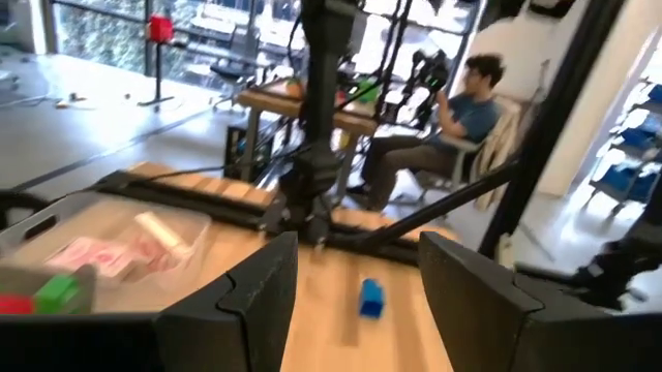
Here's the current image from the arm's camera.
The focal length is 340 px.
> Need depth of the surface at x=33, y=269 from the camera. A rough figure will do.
Approximately 14 inches
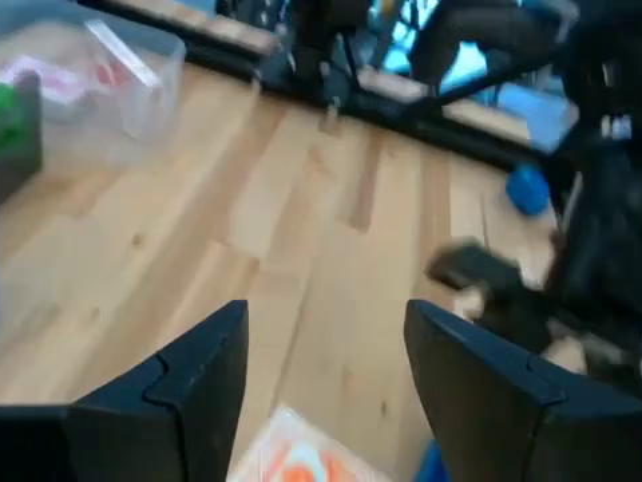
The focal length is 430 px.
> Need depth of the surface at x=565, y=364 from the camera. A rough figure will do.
Approximately 15 inches
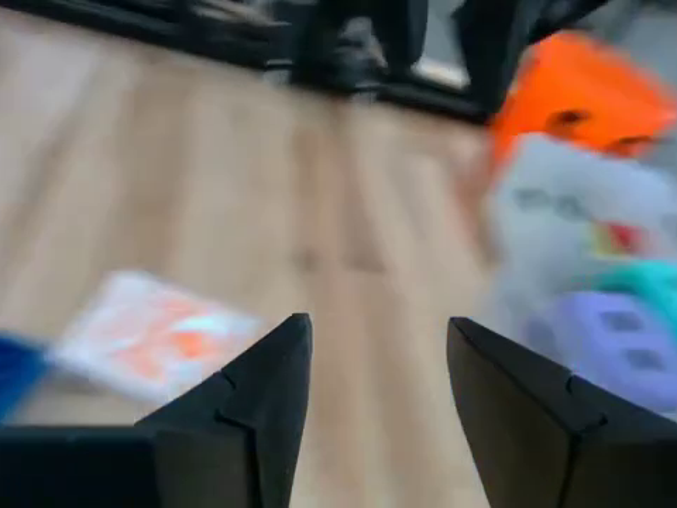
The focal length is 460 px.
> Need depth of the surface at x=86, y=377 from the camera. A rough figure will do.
Approximately 9 inches
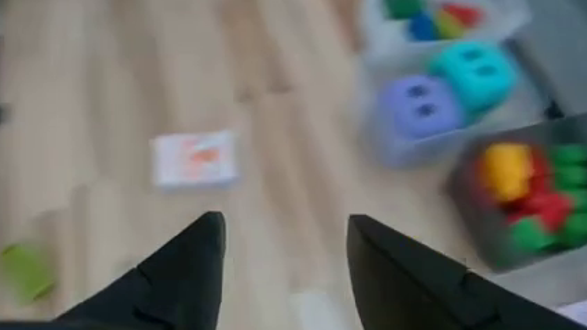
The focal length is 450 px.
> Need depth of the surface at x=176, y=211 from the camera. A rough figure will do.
Approximately 20 inches
